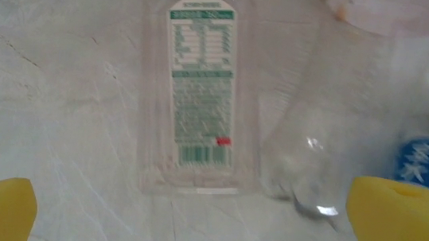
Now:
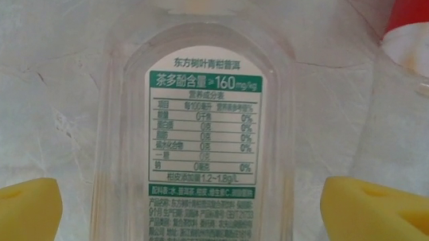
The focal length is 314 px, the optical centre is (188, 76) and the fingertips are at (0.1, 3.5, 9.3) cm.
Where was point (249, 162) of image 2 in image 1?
[228, 58]
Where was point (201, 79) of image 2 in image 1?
[199, 13]
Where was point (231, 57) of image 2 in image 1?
[215, 1]
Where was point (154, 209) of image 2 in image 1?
[176, 84]
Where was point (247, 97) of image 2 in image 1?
[225, 22]
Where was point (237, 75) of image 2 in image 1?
[219, 10]
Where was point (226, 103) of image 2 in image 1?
[213, 25]
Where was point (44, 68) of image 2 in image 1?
[96, 34]
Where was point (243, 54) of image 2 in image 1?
out of view
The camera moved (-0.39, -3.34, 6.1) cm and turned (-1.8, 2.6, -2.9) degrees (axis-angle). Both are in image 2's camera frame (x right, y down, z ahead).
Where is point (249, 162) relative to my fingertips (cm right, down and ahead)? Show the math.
Same point in image 1: (228, 58)
Lens distortion: small
Without the rotation = (228, 58) rotated by (1.8, -2.6, 2.9) degrees = (215, 50)
Shift in y = 50 - 162 = -112 px
Pixels from centre = 50 - 76 = -26 px
Depth = (focal length * move down - pixels from centre * move ahead) / shift = (314 * (-3.34) - (-26) * 6.1) / (-112) = (-1048.76 - (-158.6)) / (-112) = -890.16 / (-112) = 7.9 cm
Right of the camera = (x - centre x) * depth / focal length = (249 - 188) * 7.9 / 314 = 1.5 cm
Down from the camera = (y - centre y) * depth / focal length = (162 - 76) * 7.9 / 314 = 2.2 cm
Offset = (right, down, depth) - fingertips = (1.5, 2.2, 7.9) - (0.1, 3.5, 9.3) = (1.4, -1.3, -1.4) cm
Would closing now pinch that exact spot? maybe
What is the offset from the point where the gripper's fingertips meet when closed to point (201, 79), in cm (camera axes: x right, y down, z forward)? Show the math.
Same point in image 1: (199, 13)
Lens distortion: small
Without the rotation = (199, 13) rotated by (1.8, -2.6, 2.9) degrees = (188, 3)
Shift in y = 3 - 79 = -76 px
Pixels from centre = 3 - 76 = -73 px
Depth = (focal length * move down - pixels from centre * move ahead) / shift = (314 * (-3.34) - (-73) * 6.1) / (-76) = (-1048.76 - (-445.3)) / (-76) = -603.46 / (-76) = 7.9 cm
Right of the camera = (x - centre x) * depth / focal length = (201 - 188) * 7.9 / 314 = 0.3 cm
Down from the camera = (y - centre y) * depth / focal length = (79 - 76) * 7.9 / 314 = 0.1 cm
Offset = (right, down, depth) - fingertips = (0.3, 0.1, 7.9) - (0.1, 3.5, 9.3) = (0.2, -3.4, -1.4) cm
Would closing now pinch that exact spot? no
